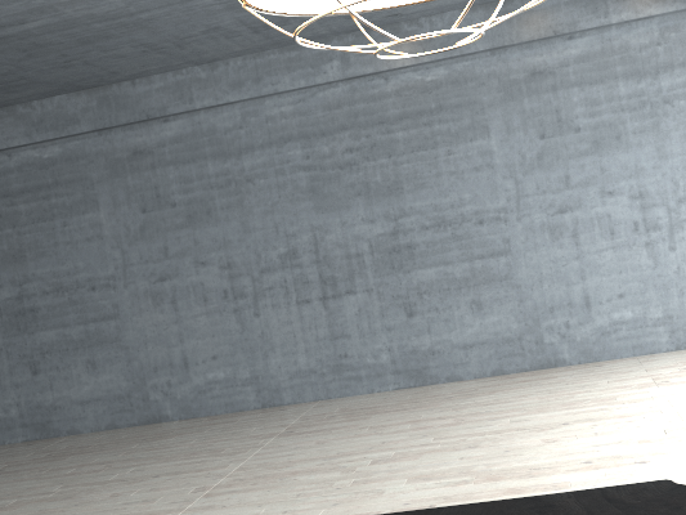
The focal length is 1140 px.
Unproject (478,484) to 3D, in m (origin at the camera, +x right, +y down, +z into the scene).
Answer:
(0.93, 1.57, 7.91)

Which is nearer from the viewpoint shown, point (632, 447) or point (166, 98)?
point (632, 447)

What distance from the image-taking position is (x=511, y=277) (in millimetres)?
13697

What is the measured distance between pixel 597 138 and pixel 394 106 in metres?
2.40

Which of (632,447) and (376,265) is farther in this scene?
(376,265)

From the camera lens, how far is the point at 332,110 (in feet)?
45.9

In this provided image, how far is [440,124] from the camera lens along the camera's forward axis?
13.8 m

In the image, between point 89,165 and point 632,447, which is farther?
point 89,165

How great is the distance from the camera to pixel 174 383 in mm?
14433

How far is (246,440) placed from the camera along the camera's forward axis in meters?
11.7

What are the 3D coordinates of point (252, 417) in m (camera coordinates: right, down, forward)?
(-1.07, 1.91, 13.51)

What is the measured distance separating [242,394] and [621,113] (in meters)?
5.66

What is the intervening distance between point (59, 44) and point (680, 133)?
22.9 feet

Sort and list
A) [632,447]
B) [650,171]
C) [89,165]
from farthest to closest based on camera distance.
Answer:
[89,165] > [650,171] > [632,447]

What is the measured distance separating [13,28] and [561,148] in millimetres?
6408

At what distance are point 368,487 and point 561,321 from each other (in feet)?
19.1

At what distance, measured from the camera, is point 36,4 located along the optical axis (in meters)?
9.96

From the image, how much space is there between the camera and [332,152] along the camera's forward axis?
14.0 m

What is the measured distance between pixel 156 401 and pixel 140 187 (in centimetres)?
274

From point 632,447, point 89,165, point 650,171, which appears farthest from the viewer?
point 89,165

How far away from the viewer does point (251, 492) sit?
890 centimetres

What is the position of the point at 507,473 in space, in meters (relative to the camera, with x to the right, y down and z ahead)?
(1.17, 1.53, 8.13)

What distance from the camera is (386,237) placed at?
549 inches
